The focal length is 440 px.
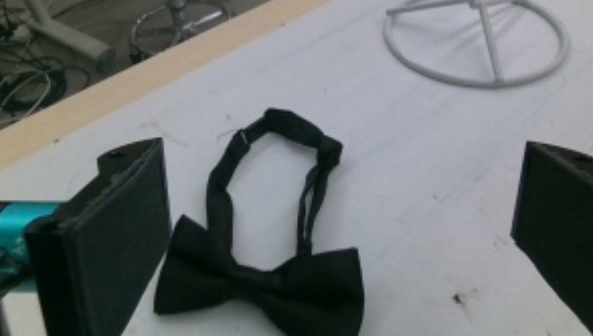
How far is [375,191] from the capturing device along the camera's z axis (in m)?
0.25

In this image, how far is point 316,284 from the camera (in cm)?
19.9

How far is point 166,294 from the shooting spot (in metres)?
0.21

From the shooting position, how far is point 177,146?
28.7 centimetres

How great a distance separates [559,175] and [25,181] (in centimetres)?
29.5

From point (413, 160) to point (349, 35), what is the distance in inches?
5.61

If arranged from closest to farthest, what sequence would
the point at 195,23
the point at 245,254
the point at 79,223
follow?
the point at 79,223 → the point at 245,254 → the point at 195,23

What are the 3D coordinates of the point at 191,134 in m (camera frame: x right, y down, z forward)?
(-0.070, -0.023, 0.293)

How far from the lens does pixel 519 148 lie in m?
0.26

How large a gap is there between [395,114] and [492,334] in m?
0.15

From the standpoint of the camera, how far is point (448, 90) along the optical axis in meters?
0.30

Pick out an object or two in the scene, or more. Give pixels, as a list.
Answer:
- black bow tie [264,288]

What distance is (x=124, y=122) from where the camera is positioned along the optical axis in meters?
0.31

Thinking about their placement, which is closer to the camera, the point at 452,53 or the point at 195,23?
the point at 452,53

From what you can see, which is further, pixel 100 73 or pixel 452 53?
pixel 100 73

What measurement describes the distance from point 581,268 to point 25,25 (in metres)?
1.95

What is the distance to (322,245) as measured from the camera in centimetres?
23.1

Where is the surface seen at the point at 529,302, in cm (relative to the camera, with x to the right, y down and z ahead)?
(10.6, 6.1, 20.3)
